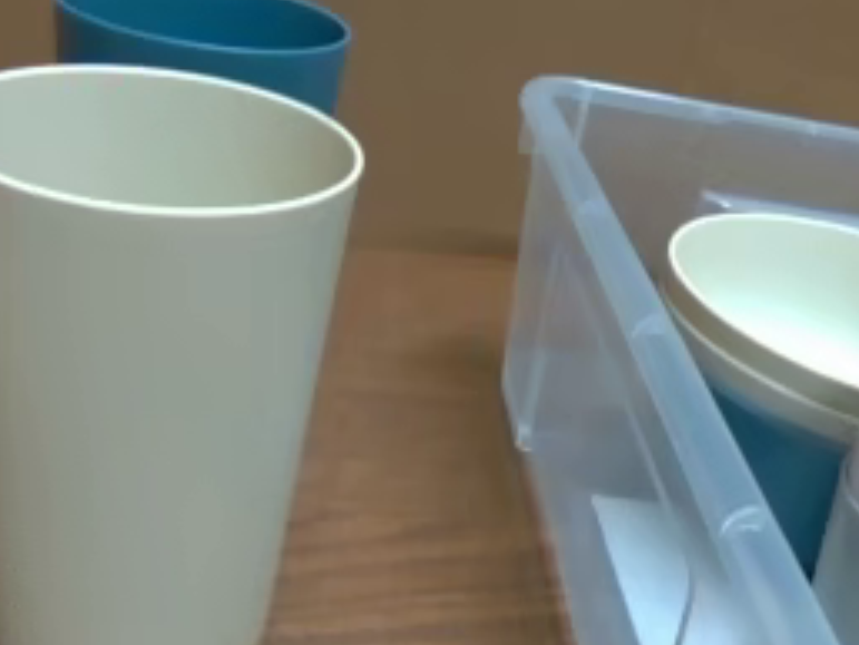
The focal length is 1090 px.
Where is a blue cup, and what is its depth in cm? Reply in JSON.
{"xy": [275, 25], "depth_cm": 35.2}
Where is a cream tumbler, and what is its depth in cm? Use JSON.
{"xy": [111, 212], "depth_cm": 19.5}
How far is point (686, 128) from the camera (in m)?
0.48
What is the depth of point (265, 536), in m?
0.27
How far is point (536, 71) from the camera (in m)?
0.58
